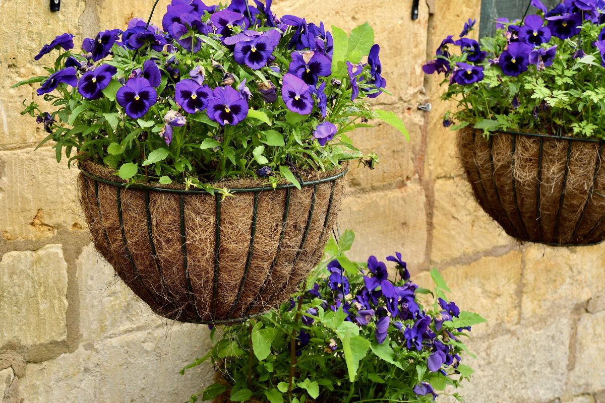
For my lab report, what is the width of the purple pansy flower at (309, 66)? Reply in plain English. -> A gripper closing on the purple pansy flower at (309, 66) needs an opening of about 0.06 m.
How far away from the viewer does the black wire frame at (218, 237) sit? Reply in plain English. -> The estimated depth of the black wire frame at (218, 237) from the camera is 1.39 m.
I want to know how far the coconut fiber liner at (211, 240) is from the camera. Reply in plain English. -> In camera coordinates, the coconut fiber liner at (211, 240) has a depth of 1.39 m.
